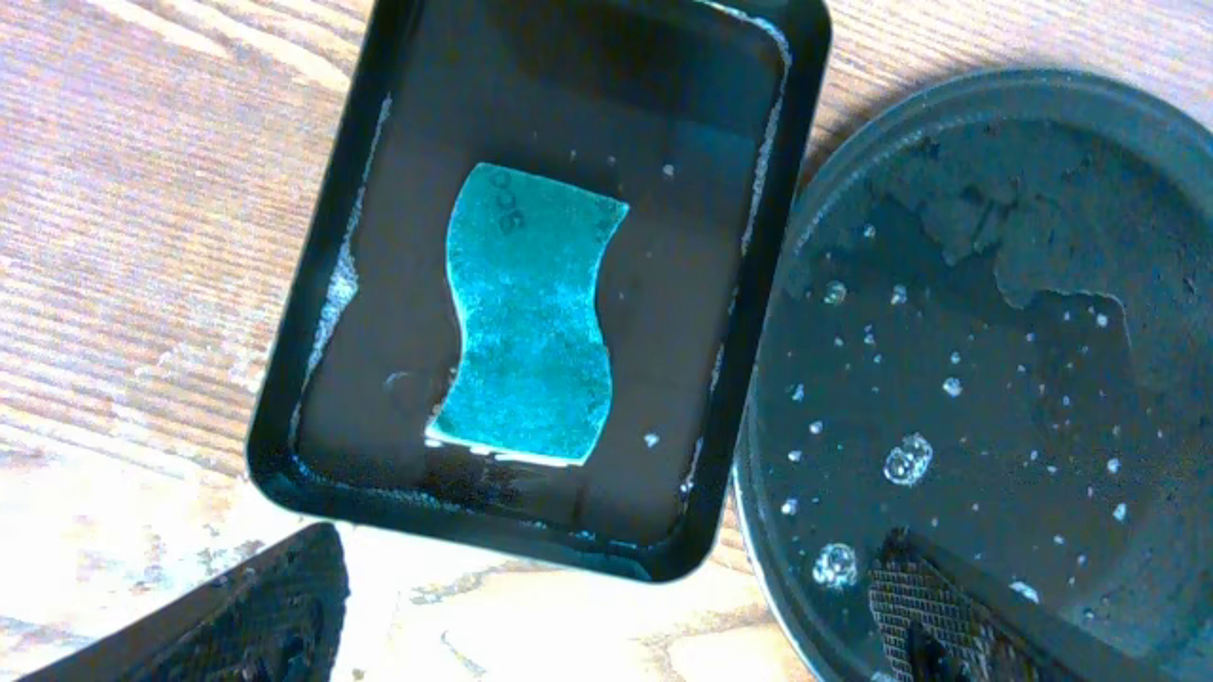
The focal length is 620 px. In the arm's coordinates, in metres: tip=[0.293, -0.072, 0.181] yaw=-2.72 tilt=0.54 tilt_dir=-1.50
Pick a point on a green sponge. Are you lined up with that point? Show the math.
Green sponge: pixel (524, 410)
Where the gripper would land: (527, 436)
Gap right in the image ≈ -0.001 m
Gap up in the image ≈ 0.012 m
Image right, in the arm's axes = (cos(yaw), sin(yaw)) = (cos(-2.72), sin(-2.72)) = (-0.912, -0.409)
Image up, in the arm's axes = (-sin(yaw), cos(yaw)) = (0.409, -0.912)
Move = gap right * image right + gap up * image up = -0.001 * (-0.912, -0.409) + 0.012 * (0.409, -0.912) = (0.006, -0.011) m
Goal = tip + move = (0.293, -0.072) + (0.006, -0.011) = (0.299, -0.083) m
Length of the move = sqrt(0.006^2 + (-0.011)^2) = 0.013 m
Lined up (within 0.02 m)? 0.013 < 0.02, so yes
